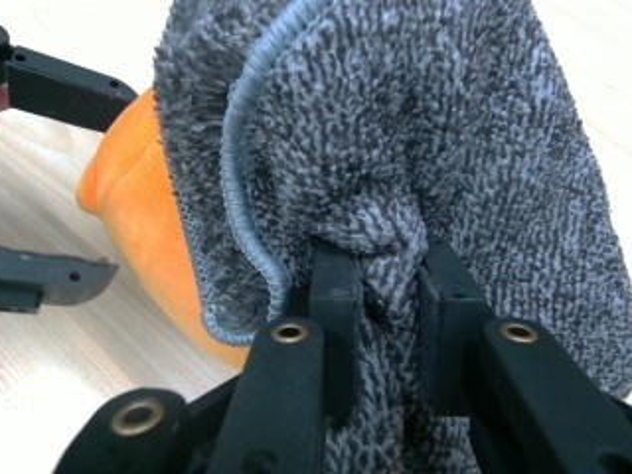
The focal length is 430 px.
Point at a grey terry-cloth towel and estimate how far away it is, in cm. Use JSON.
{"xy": [372, 129], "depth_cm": 8.6}
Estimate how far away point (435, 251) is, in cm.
9.1
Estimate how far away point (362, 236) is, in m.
0.09
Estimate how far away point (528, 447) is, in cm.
5.2
